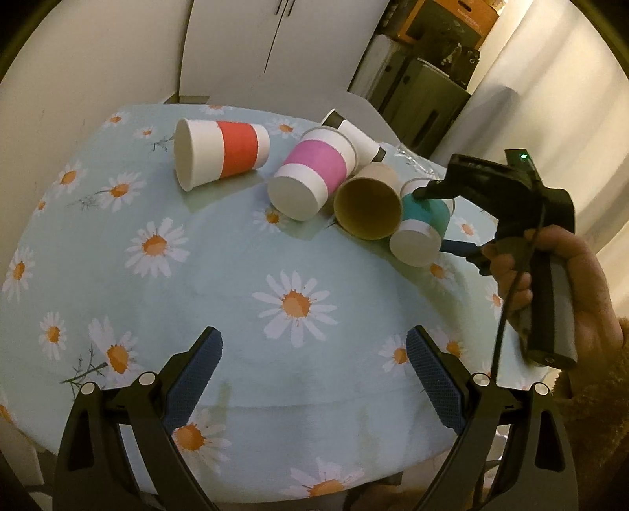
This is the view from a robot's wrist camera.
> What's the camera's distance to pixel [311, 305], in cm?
19.8 cm
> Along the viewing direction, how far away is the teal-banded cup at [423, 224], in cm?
22.4 cm
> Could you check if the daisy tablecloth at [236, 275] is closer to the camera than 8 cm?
no
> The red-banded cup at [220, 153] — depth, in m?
0.196 m
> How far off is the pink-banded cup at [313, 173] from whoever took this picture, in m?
0.206 m
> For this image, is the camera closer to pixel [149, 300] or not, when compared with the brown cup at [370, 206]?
yes
